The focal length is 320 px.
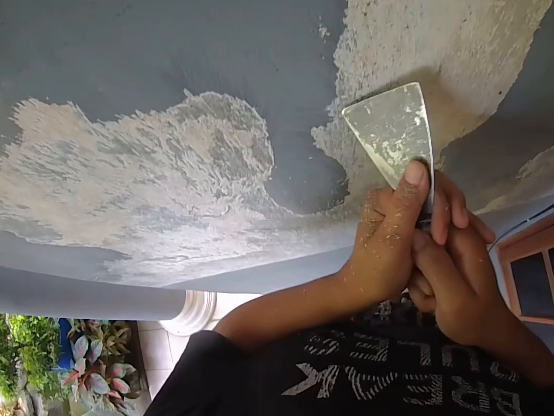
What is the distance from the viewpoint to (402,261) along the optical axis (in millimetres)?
202

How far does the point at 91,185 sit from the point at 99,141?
0.071 m

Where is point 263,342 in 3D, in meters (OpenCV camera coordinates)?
(-0.016, 0.139, 0.305)

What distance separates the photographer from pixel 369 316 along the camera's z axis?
433 mm

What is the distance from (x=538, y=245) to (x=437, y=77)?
111.9 cm

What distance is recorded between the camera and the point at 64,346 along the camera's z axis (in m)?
1.487

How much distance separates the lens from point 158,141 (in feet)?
0.696

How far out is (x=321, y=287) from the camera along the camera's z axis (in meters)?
0.263

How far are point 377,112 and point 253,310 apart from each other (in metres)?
0.241

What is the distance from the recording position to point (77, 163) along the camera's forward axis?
0.207m

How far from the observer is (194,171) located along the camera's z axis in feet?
0.869

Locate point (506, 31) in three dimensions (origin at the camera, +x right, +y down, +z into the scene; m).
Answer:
(0.142, -0.116, 0.136)

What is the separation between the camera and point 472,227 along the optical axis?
0.195m

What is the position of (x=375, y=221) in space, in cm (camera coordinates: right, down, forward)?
(6.9, 0.9, 21.5)

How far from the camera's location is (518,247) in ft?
3.363
